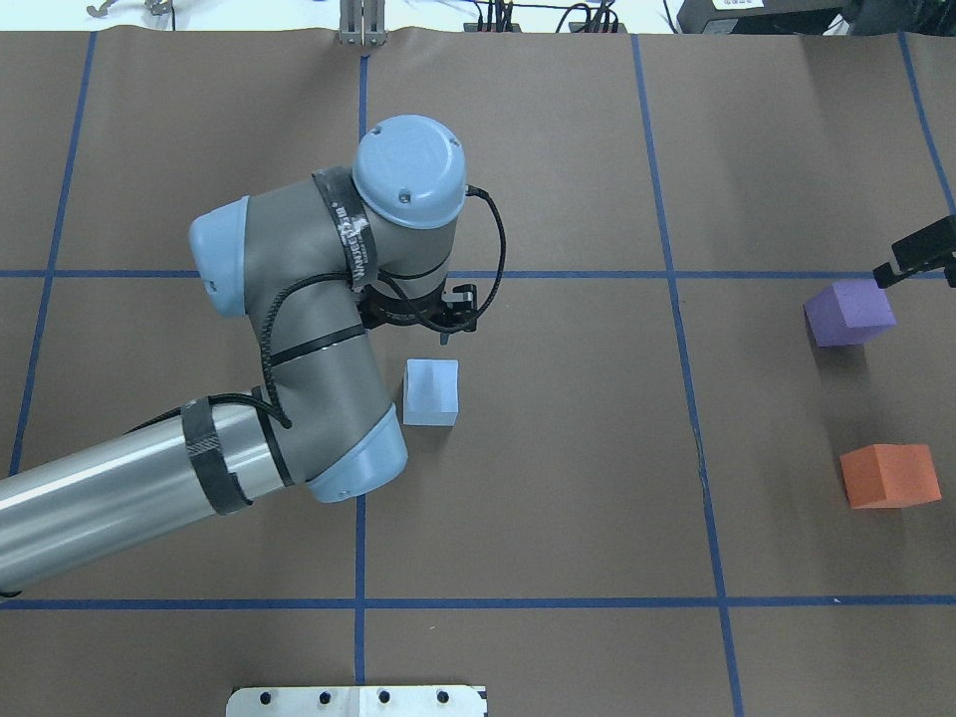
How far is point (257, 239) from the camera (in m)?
0.462
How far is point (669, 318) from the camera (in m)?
0.884
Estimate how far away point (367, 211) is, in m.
0.470
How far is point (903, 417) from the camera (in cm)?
84.1
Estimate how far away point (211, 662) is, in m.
0.735
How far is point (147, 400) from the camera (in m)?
0.832
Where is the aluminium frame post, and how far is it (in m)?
(361, 23), 0.990 m
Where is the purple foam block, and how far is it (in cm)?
(843, 313), 82.2 cm
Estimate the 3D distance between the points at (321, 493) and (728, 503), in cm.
54.7
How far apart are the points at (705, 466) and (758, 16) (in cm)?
78.5
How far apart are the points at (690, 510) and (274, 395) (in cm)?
55.4
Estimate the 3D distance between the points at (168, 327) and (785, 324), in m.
0.779
